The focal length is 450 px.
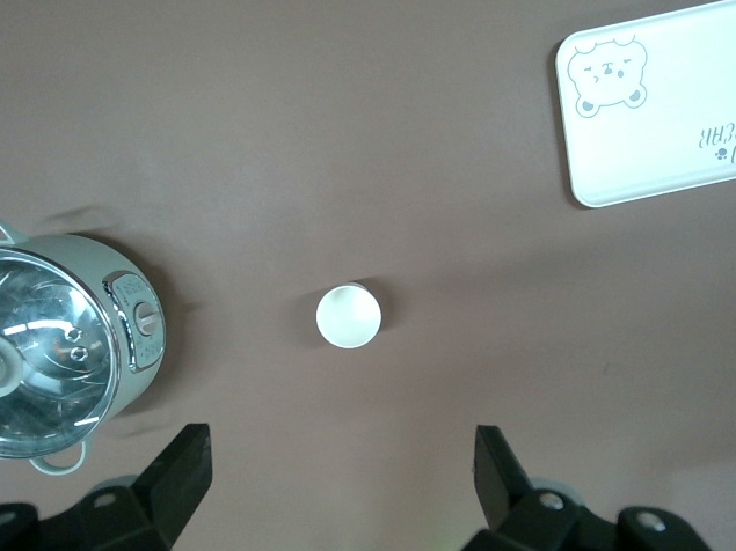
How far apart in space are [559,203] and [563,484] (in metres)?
0.42

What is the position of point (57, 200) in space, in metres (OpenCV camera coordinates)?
(-0.412, -0.099, 0.594)

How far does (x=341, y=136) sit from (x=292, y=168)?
7.6 centimetres

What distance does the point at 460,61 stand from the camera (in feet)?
1.88

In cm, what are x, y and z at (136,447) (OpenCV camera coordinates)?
(-33.9, 25.2, 65.1)

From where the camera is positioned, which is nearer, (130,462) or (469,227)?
(469,227)

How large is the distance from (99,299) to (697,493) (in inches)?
34.27

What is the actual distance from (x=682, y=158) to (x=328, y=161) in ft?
1.54

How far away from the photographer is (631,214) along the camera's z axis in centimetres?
60.5

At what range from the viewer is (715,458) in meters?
0.66

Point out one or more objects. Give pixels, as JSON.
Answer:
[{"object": "glass lid", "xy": [67, 345]}]

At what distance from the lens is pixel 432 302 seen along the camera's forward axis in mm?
621

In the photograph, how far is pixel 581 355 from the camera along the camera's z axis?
63.5cm

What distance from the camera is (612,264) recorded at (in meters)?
0.61

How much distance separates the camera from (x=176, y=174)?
0.59 m

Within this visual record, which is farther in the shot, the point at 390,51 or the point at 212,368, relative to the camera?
the point at 212,368

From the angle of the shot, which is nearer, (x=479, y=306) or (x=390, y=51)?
(x=390, y=51)

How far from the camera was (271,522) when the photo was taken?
0.67m
